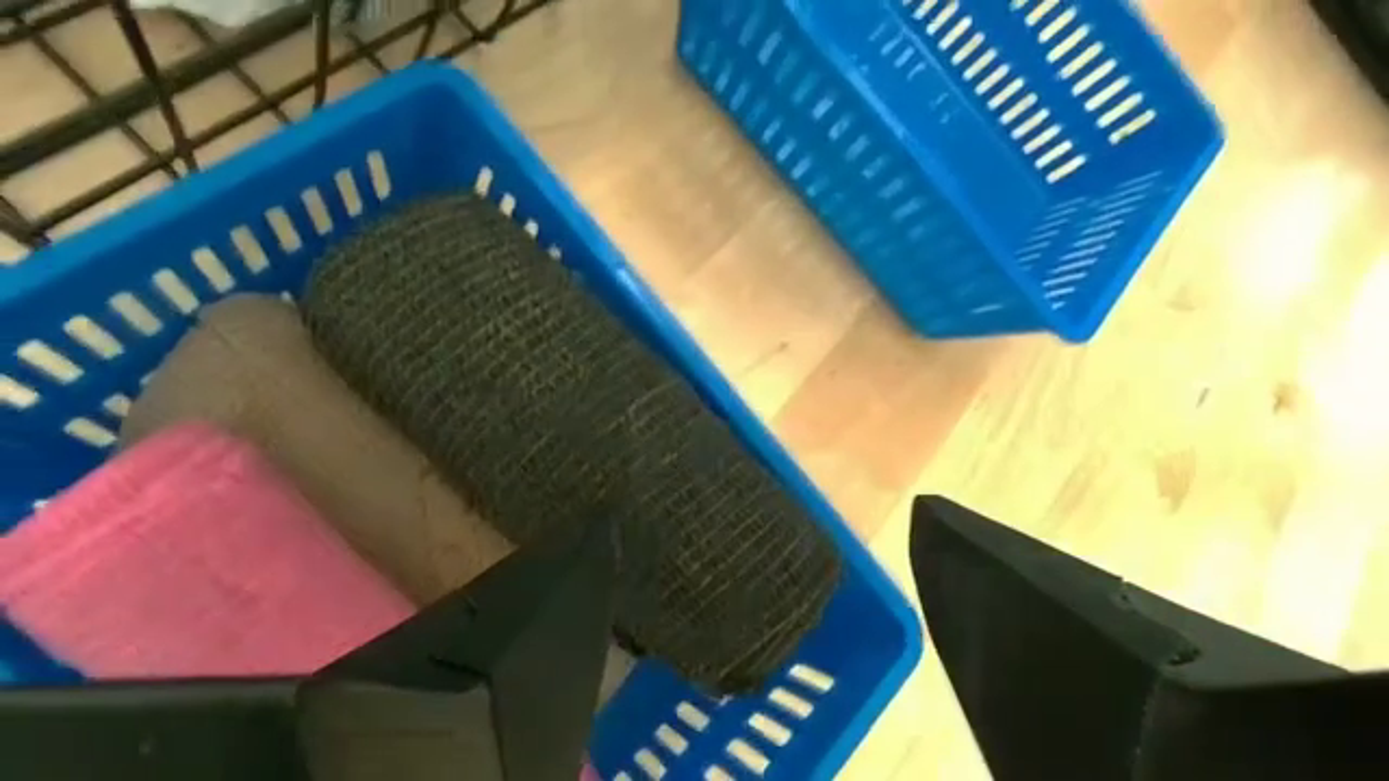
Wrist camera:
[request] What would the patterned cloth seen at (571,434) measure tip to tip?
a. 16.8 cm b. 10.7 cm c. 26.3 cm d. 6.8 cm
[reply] b
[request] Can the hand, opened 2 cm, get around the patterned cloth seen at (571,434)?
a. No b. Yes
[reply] a
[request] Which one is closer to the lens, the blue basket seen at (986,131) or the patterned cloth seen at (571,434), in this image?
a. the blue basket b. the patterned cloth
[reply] b
